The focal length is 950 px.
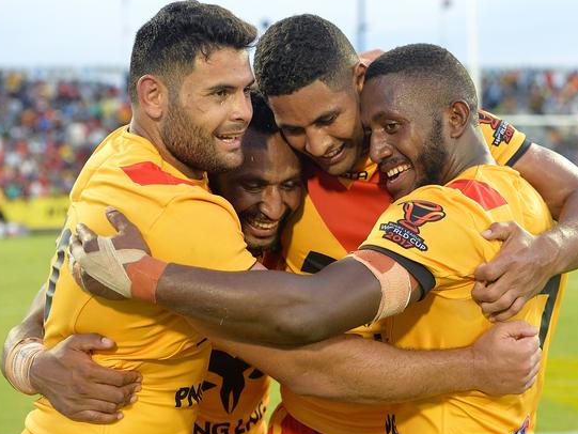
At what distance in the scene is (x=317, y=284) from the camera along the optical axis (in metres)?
3.03

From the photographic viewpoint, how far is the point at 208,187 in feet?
13.4

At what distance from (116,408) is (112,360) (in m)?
0.17

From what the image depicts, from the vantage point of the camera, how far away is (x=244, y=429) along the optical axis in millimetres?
4400

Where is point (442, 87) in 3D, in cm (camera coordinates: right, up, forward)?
(58, 49, 359)

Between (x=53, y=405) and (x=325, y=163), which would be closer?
(x=53, y=405)

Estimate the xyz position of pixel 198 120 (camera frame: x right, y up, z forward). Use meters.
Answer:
(-0.33, 0.35, 3.43)

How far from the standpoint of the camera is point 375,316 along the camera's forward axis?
308 centimetres

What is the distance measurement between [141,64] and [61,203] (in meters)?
26.9

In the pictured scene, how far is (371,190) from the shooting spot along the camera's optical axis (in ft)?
14.0

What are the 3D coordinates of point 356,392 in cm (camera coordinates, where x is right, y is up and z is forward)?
(23, -60, 324)

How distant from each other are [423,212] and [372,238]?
0.19 meters

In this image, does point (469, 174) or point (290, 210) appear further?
point (290, 210)

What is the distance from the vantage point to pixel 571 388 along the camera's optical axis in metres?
9.13

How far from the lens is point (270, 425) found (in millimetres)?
4537

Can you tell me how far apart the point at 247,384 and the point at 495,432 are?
1.41 metres

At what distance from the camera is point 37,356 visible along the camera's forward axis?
11.5 ft

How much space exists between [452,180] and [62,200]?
2736 centimetres

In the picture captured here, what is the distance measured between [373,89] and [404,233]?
78 centimetres

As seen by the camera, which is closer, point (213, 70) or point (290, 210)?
point (213, 70)

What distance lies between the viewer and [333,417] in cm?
422
